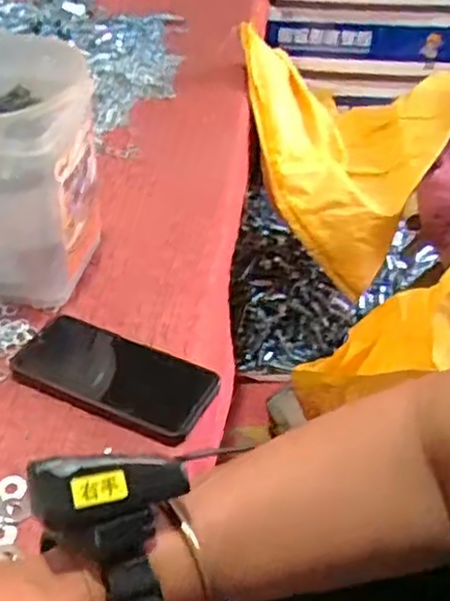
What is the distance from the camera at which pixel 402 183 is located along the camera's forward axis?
1096 millimetres

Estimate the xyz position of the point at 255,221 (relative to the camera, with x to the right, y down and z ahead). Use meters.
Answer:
(0.065, -0.169, 1.535)

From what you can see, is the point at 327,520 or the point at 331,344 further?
the point at 331,344

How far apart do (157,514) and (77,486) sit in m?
0.05

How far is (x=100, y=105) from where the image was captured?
0.93 meters

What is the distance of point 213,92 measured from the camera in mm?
978

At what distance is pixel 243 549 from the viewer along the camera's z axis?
13.82 inches

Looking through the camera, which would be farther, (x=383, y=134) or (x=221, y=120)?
(x=383, y=134)

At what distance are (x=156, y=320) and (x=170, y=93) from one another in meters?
0.46

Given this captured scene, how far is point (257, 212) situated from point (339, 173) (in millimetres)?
464

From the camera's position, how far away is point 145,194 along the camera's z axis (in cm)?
79.3

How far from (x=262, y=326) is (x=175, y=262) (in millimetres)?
527

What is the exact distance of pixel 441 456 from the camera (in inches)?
13.64

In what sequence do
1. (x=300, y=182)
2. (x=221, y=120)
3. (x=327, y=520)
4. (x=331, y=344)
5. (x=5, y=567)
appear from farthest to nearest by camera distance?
1. (x=331, y=344)
2. (x=300, y=182)
3. (x=221, y=120)
4. (x=327, y=520)
5. (x=5, y=567)

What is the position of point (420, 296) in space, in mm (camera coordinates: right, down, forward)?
(257, -4, 935)

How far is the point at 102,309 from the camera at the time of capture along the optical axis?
2.088ft

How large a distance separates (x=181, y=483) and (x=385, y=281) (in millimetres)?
1009

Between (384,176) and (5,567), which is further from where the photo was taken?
(384,176)

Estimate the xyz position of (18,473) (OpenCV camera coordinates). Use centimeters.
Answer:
(-15.4, 12.8, 49.6)

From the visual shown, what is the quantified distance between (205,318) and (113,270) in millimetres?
108

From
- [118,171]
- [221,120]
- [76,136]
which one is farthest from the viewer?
[221,120]

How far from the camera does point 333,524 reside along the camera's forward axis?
0.35 metres

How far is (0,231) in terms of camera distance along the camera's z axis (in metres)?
0.68
